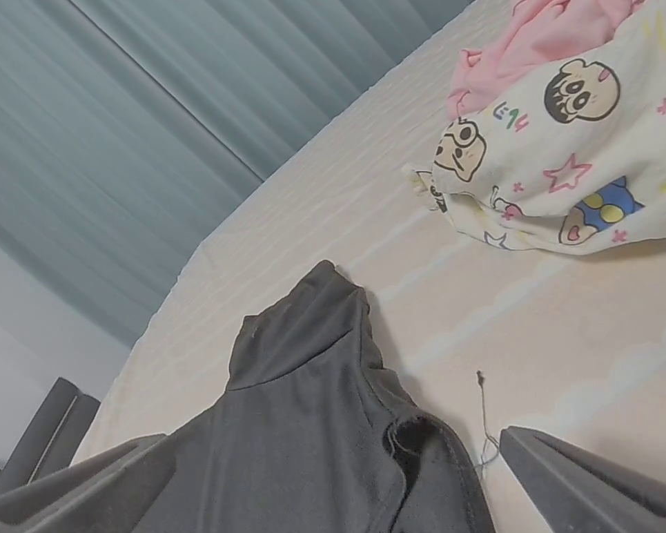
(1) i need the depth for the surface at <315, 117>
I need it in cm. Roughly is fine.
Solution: About 145cm from the camera.
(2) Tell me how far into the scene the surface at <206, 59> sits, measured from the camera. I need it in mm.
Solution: About 1326mm from the camera.
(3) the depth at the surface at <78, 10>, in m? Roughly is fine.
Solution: About 1.16m from the camera.
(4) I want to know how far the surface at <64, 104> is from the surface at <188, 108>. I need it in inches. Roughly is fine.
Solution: They're about 27in apart.
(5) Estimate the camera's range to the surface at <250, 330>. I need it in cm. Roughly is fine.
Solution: The depth is 38cm.
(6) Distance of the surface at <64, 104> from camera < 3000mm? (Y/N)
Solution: Y.
